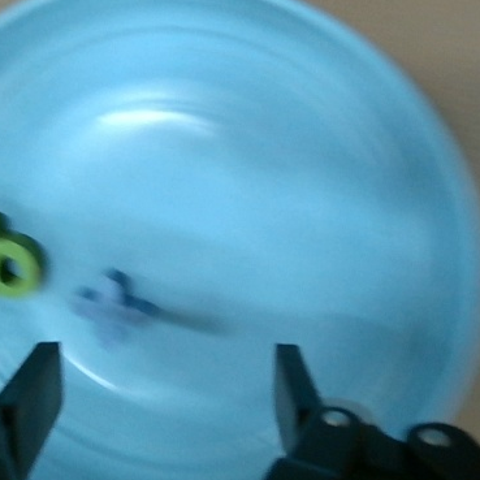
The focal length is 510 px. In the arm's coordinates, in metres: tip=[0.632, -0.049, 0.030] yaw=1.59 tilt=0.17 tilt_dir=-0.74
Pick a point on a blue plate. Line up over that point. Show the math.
Blue plate: pixel (233, 135)
Spot straight below the gripper: (179, 341)
Gap right in the picture ≈ 0.021 m
Gap up in the picture ≈ 0.078 m
Picture right, in the arm's axes = (cos(yaw), sin(yaw)) = (cos(1.59), sin(1.59)) = (-0.019, 1.000)
Picture up, in the arm's axes = (-sin(yaw), cos(yaw)) = (-1.000, -0.019)
Move = gap right × picture right + gap up × picture up = 0.021 × (-0.019, 1.000) + 0.078 × (-1.000, -0.019) = (-0.078, 0.020) m
Target = tip + move = (0.632, -0.049) + (-0.078, 0.020) = (0.554, -0.029) m
Distance to move = √((-0.078)² + 0.020²) = 0.081 m
Lined up already (within 0.02 m)? 0.081 ≥ 0.02, so no
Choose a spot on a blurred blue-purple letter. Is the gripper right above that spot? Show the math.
Blurred blue-purple letter: pixel (120, 307)
Spot straight below the gripper: (179, 341)
Gap right in the picture ≈ -0.022 m
Gap up in the picture ≈ 0.013 m
Picture right, in the arm's axes = (cos(yaw), sin(yaw)) = (cos(1.59), sin(1.59)) = (-0.019, 1.000)
Picture up, in the arm's axes = (-sin(yaw), cos(yaw)) = (-1.000, -0.019)
Move = gap right × picture right + gap up × picture up = -0.022 × (-0.019, 1.000) + 0.013 × (-1.000, -0.019) = (-0.013, -0.022) m
Target = tip + move = (0.632, -0.049) + (-0.013, -0.022) = (0.619, -0.071) m
Distance to move = √((-0.013)² + (-0.022)²) = 0.026 m
Lined up (within 0.02 m)? 0.026 ≥ 0.02, so no
